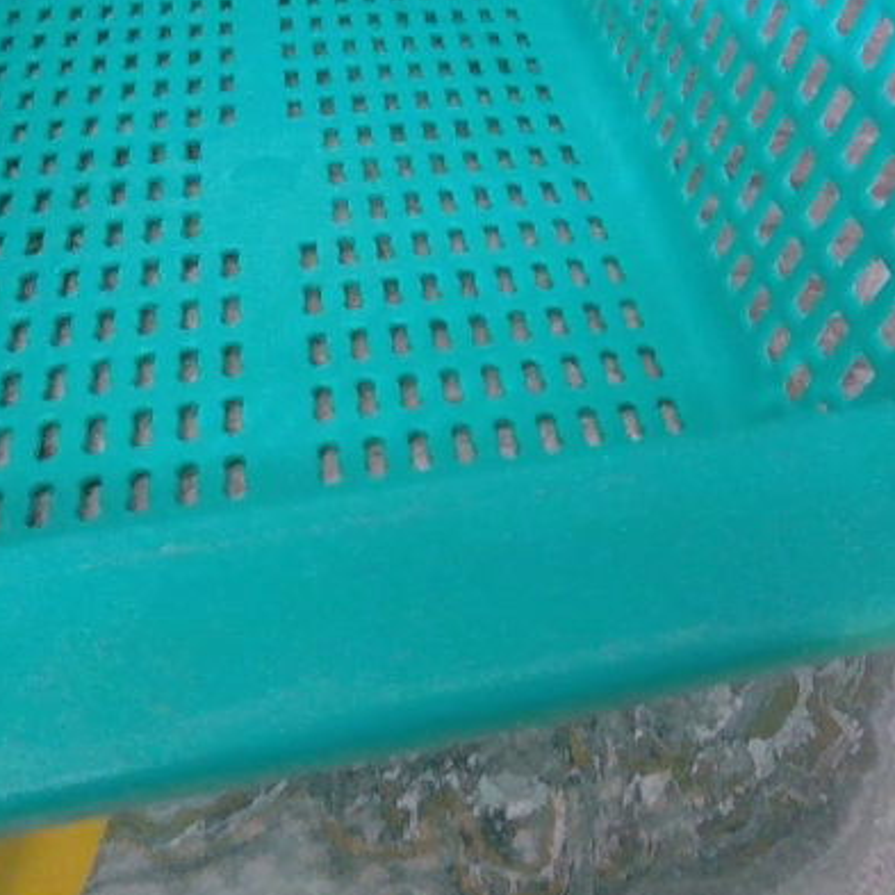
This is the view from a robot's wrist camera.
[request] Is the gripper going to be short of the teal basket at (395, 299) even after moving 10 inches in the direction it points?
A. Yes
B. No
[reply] B
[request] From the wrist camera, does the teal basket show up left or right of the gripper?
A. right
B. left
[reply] B
